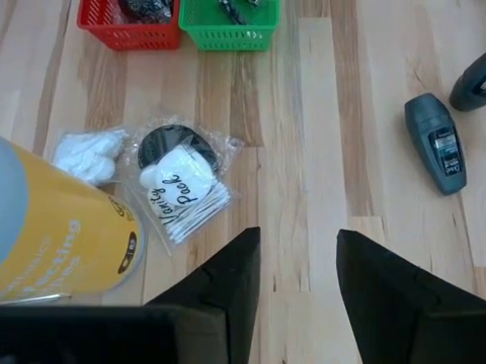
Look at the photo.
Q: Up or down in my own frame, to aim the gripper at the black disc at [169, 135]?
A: down
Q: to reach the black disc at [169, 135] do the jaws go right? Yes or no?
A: no
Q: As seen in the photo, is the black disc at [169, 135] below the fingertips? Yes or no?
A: no
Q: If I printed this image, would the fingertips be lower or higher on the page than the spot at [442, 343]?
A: higher
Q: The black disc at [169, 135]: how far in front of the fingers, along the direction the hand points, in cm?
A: about 28.0 cm
